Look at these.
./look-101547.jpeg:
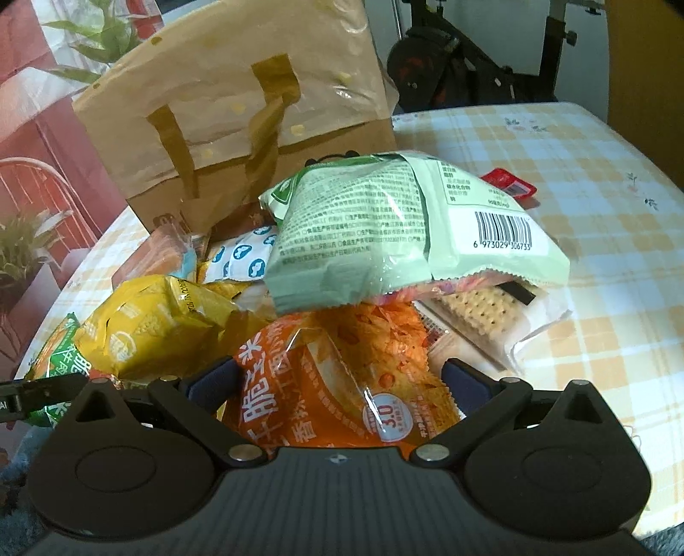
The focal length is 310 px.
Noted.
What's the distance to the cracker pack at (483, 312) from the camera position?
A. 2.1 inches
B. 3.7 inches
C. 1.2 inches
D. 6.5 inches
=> D
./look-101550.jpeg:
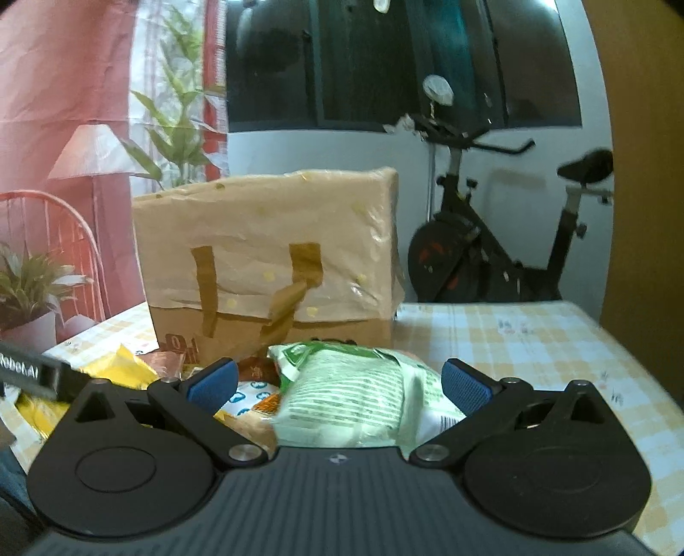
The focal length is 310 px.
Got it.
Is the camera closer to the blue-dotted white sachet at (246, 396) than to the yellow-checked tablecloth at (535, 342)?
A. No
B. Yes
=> B
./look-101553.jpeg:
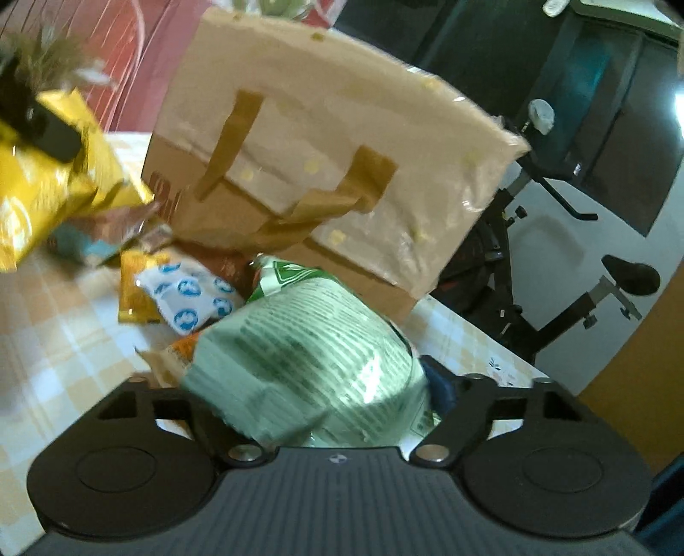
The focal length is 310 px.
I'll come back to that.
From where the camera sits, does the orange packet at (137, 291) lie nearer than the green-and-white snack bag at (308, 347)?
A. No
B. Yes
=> A
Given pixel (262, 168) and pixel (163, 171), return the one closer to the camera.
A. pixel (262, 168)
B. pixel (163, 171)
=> A
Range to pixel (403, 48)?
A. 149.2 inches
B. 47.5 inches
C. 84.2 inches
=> B
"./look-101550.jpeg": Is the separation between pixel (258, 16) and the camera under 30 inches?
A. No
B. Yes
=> A
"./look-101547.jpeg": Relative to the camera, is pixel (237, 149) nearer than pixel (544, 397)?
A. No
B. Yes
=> A
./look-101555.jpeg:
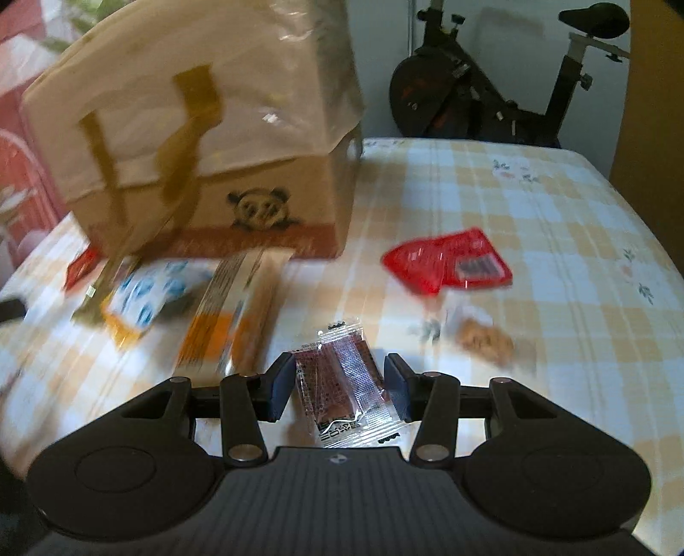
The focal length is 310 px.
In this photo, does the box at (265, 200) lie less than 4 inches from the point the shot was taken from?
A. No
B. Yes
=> A
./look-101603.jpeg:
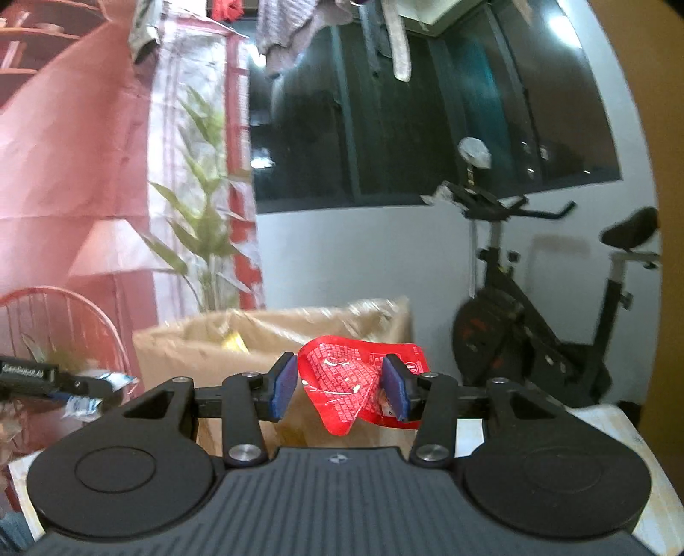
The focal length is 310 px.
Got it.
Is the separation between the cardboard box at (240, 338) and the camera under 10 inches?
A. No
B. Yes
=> A
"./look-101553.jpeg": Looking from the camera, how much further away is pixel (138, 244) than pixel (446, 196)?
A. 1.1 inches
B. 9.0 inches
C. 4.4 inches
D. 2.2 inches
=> D
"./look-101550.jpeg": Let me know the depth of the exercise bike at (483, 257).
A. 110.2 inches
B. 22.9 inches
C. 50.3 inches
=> C
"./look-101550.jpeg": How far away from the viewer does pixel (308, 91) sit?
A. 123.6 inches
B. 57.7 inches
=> B
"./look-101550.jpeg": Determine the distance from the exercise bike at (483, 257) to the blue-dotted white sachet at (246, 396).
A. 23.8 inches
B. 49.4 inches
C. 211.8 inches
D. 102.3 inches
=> B
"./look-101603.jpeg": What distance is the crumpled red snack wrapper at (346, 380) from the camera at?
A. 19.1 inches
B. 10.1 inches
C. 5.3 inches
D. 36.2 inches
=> C
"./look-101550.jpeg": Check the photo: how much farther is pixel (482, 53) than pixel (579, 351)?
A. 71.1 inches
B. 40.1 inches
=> B
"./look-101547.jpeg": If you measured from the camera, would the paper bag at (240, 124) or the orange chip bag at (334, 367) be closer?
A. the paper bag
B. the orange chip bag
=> B
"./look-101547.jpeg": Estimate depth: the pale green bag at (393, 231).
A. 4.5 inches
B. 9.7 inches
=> A
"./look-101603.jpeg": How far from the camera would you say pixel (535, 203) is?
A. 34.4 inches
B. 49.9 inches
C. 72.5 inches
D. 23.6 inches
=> B
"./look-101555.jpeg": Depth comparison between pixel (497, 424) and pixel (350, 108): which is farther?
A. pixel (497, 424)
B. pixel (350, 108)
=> B
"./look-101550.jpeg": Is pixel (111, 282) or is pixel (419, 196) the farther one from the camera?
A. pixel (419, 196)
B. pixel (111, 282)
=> A
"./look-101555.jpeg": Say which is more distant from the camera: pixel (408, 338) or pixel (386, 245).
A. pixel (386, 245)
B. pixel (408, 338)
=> A
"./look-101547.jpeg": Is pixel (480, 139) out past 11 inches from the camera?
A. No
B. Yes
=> B
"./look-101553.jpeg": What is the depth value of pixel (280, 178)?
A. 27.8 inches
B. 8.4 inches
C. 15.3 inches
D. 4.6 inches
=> B
